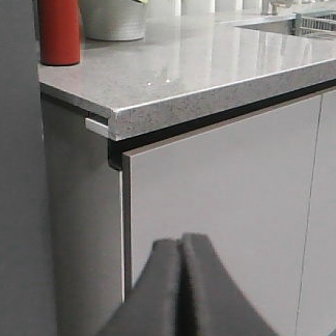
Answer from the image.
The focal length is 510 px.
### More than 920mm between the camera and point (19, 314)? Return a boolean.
false

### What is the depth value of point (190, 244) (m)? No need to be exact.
0.11m

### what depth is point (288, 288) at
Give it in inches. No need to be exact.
48in

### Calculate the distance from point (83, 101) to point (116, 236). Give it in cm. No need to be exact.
22cm

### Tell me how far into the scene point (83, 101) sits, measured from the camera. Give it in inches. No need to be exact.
29in

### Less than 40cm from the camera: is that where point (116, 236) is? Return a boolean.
false

